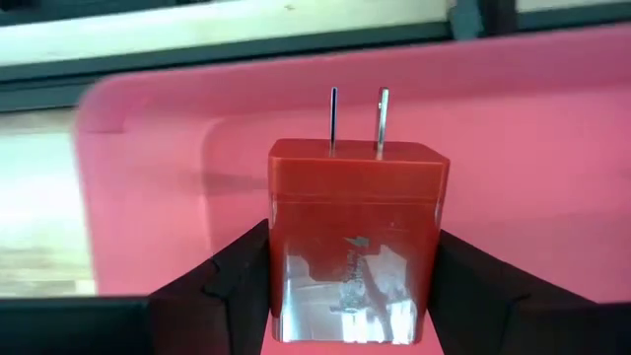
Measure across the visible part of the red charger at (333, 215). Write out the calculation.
Physical size ≈ 4.2 cm
Edge pixels: (271, 215), (440, 215)
Apparent size = 440 − 271 = 169 px
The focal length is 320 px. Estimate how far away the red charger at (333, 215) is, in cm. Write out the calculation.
Distance = focal length × physical size ÷ apparent size = 320 × 4.2 ÷ 169 = 8.0 cm
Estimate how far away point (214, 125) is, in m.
0.160
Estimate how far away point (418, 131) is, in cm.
15.0
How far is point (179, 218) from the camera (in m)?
0.168
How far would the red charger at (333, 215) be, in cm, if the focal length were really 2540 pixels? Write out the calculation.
Distance = focal length × physical size ÷ apparent size = 2540 × 4.2 ÷ 169 = 63.1 cm
